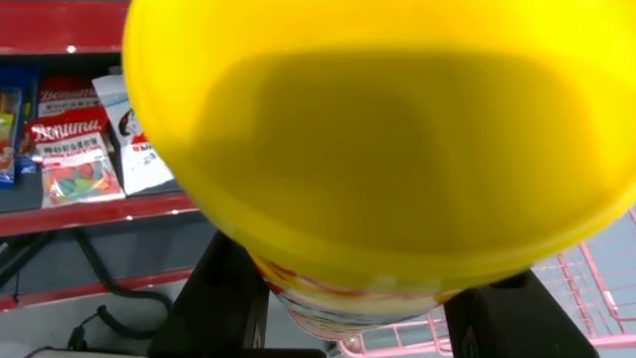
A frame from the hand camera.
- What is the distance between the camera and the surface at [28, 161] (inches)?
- 26.0 inches
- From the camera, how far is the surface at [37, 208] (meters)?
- 0.637 meters
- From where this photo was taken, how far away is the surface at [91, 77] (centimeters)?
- 74.0 centimeters
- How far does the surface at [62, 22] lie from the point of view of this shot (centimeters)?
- 31.0 centimeters
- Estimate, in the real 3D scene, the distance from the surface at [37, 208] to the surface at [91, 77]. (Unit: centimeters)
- 27.1 centimeters
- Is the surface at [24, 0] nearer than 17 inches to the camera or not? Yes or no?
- yes
